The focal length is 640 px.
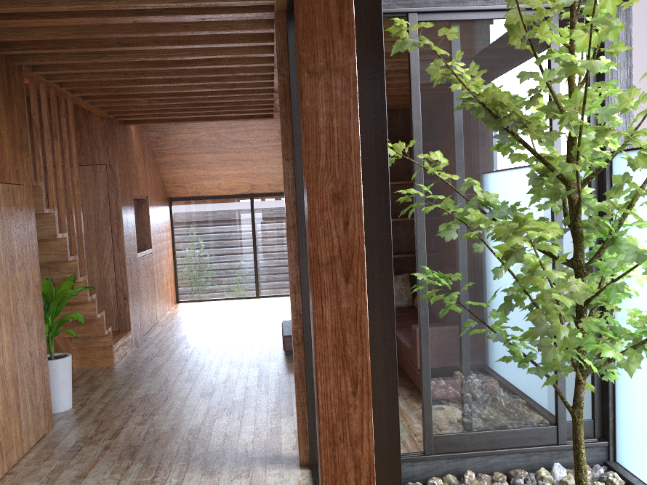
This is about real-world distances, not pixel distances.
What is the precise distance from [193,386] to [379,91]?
13.6ft

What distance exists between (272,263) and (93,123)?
387cm

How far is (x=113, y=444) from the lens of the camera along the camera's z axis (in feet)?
12.4

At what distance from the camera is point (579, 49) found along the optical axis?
6.47 feet

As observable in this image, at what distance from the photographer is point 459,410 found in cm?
339

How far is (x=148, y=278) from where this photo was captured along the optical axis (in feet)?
24.8

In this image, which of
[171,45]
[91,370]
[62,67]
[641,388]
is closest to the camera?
[641,388]

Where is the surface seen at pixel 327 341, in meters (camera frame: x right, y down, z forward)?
(0.01, 0.18, 1.17)

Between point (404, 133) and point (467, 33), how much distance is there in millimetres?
3766

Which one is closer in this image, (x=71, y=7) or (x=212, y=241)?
(x=71, y=7)

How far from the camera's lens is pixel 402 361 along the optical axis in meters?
4.96

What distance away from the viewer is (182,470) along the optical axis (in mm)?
3336

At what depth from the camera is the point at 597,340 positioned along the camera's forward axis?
8.76ft

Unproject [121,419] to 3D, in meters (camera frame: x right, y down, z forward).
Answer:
(-1.34, 1.17, 4.22)

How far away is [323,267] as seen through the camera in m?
1.16

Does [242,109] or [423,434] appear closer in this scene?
[423,434]

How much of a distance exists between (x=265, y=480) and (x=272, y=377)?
1940 millimetres

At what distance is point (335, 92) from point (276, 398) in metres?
3.67

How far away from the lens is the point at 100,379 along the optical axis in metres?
5.28

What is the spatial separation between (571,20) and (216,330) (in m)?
5.62

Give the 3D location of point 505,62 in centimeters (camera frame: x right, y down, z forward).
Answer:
(92, -91, 330)

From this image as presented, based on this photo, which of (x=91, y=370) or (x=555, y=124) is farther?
(x=91, y=370)

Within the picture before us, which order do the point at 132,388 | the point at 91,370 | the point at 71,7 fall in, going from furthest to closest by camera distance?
the point at 91,370 → the point at 132,388 → the point at 71,7
